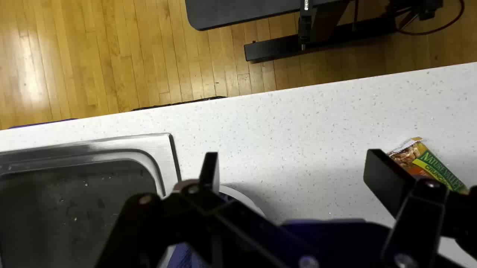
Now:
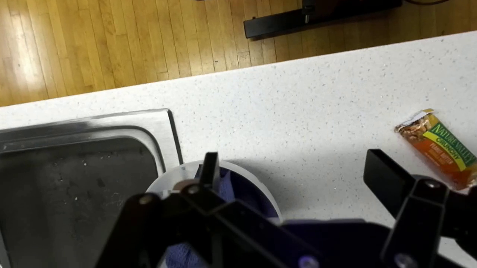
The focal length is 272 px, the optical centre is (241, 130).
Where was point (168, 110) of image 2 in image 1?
[169, 134]
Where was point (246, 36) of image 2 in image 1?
[246, 59]
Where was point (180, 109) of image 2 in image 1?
[181, 133]
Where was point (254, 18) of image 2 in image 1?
[254, 42]
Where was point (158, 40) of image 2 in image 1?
[161, 61]
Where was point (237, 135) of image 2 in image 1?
[235, 159]
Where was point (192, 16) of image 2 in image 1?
[194, 40]
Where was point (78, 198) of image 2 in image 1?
[78, 219]
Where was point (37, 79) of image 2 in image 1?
[42, 98]
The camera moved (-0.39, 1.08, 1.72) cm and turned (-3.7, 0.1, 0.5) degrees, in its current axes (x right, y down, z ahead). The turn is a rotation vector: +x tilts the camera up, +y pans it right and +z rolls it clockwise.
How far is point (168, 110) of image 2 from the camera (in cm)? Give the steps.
Match in image 1: (169, 134)
Lens distortion: small
Corrected for the turn = (169, 134) rotated by (3.7, -0.1, -0.5) degrees = (168, 117)
Parallax in y = 117 - 110 = 7 px, too small to triangulate
Estimated depth ≈ 42.2 cm
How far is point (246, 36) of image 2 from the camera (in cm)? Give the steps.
Match in image 1: (246, 59)
Lens distortion: small
Corrected for the turn = (246, 59) rotated by (3.7, -0.1, -0.5) degrees = (245, 40)
Parallax in y = 40 - 36 = 4 px, too small to triangulate
Estimated depth ≈ 118.9 cm
